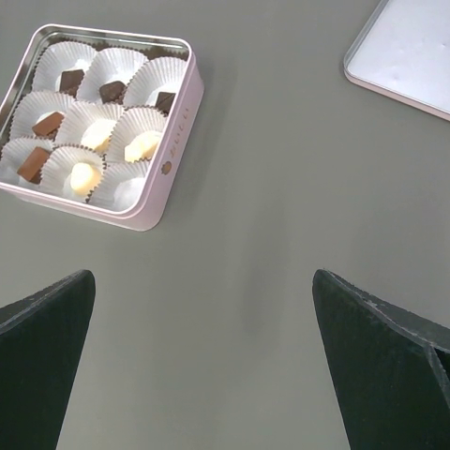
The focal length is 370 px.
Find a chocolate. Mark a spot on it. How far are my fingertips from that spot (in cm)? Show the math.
Where the fingertips would meet: at (202, 278), depth ~ 14.9 cm
Chocolate: at (29, 171), depth ~ 37.8 cm
Ahead = object depth - fingertip depth = 37.8 - 14.9 = 22.9 cm
Right of the fingertips ~ -18.5 cm
Down from the fingertips ~ -7.9 cm
Straight-line distance = sqrt(ahead**2 + right**2 + down**2) = sqrt(22.9**2 + (-18.5)**2 + (-7.9)**2) = 30.5 cm
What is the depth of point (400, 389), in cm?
8.2
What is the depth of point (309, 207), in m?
0.335
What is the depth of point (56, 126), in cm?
38.3
